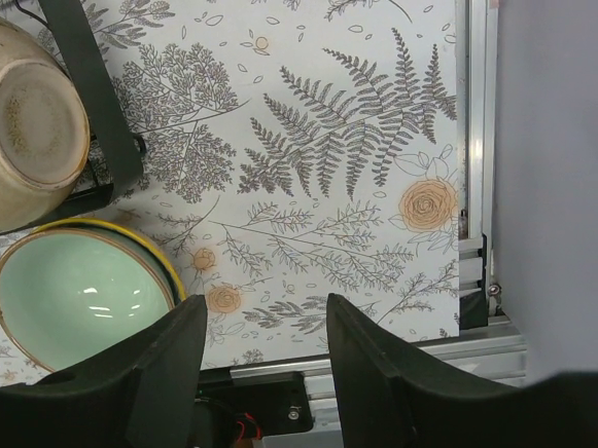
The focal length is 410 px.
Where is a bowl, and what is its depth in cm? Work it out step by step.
Location: (13, 118)
Opposite edges: (14, 27), (14, 228)
Size in pixels = 228 − 27 = 201 px
Physical size ≈ 9.5 cm
Depth = focal length × physical size / size in pixels = 410 × 9.5 / 201 = 19.4 cm
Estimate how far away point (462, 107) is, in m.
0.284
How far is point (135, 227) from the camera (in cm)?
31.2
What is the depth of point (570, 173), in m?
0.235
